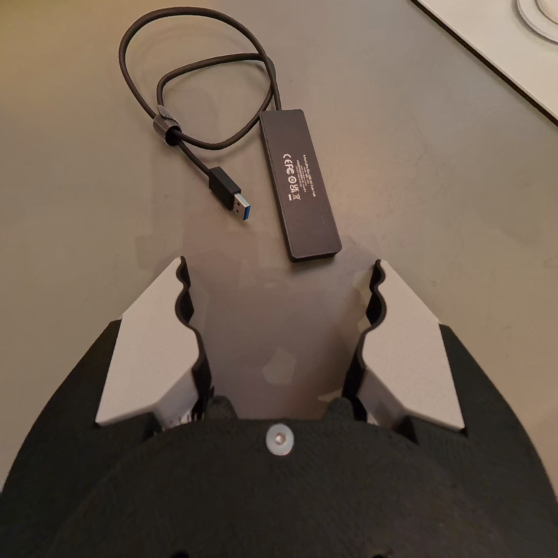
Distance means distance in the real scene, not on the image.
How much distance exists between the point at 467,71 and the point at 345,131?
0.354 feet

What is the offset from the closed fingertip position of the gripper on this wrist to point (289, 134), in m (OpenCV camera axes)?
(0.007, -0.082, 0.005)

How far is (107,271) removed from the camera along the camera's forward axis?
15.2 centimetres

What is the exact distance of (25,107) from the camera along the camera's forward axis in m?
0.185

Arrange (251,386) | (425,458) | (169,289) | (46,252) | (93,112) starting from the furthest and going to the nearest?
(93,112) → (46,252) → (251,386) → (169,289) → (425,458)

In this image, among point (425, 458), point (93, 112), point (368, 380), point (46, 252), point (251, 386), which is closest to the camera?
point (425, 458)

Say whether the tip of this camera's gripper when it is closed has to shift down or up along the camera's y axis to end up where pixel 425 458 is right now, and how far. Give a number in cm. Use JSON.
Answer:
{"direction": "down", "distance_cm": 5.1}

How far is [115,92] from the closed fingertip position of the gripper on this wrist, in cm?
19.0

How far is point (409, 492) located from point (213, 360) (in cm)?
11.4

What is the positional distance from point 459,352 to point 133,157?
221 mm

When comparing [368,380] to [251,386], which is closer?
[368,380]

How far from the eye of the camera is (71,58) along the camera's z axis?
196 millimetres

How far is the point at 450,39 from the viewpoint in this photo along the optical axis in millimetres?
186

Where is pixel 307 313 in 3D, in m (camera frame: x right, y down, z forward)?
(0.017, 0.021, 0.142)

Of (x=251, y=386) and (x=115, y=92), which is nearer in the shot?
(x=251, y=386)

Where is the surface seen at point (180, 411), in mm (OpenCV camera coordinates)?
(-28, 38, 67)

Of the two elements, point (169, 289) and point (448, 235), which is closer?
point (169, 289)

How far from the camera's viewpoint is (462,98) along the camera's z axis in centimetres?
17.3

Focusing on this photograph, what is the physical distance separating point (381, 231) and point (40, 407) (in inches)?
9.00

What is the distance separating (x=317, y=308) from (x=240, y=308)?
0.047 metres

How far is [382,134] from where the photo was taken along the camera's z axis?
0.554ft

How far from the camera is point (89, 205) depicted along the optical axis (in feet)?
0.537

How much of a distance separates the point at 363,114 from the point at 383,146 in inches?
1.19

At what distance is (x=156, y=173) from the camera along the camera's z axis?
16.8 centimetres

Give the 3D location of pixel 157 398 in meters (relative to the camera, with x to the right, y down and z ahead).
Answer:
(-0.032, 0.031, 0.060)

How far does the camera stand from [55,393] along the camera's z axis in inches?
2.42

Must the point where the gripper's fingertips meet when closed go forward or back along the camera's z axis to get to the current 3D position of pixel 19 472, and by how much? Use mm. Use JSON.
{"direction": "back", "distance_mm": 105}
